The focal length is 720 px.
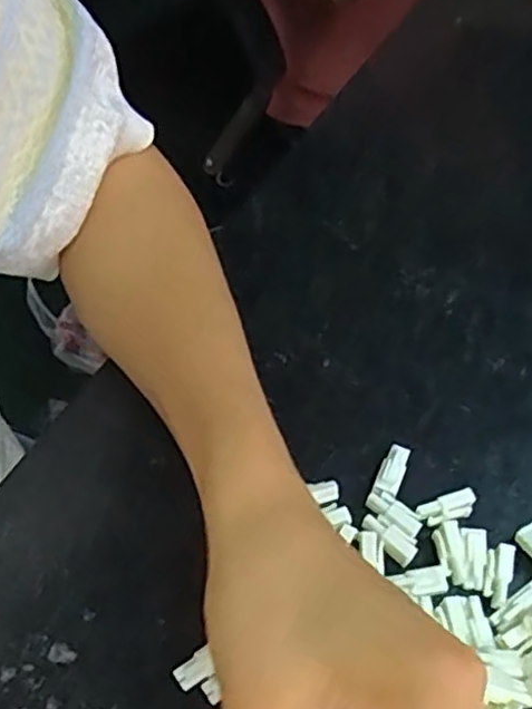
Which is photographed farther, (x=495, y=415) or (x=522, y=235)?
(x=522, y=235)

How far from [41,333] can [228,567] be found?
3.464 feet

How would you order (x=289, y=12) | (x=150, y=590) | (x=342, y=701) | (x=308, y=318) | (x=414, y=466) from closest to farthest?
1. (x=342, y=701)
2. (x=150, y=590)
3. (x=414, y=466)
4. (x=308, y=318)
5. (x=289, y=12)

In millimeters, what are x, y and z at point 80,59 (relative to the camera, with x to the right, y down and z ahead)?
(-72, -112, 301)

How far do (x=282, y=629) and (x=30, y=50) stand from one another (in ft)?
0.729

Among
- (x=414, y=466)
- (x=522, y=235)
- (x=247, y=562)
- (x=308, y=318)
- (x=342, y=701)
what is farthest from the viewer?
(x=522, y=235)

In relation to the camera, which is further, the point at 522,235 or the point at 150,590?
the point at 522,235

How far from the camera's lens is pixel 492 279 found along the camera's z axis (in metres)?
0.383

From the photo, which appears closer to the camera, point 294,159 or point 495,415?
point 495,415

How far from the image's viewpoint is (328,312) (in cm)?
36.3

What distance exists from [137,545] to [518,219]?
27.8 cm

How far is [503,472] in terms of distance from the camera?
315 millimetres

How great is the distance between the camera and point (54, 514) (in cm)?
29.2

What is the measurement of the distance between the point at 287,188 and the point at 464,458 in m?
0.185

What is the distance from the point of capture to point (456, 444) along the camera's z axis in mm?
321

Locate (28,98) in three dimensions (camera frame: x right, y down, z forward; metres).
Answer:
(-0.087, -0.091, 0.281)

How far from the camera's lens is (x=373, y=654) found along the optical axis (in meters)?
0.167

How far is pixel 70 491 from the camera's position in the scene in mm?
298

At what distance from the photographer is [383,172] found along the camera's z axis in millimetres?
436

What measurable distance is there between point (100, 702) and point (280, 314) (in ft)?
0.642

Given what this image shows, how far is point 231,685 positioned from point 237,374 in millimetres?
109

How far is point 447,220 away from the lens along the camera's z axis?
0.412 m

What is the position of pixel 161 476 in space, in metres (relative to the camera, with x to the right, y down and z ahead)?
(-0.045, 0.053, 0.304)
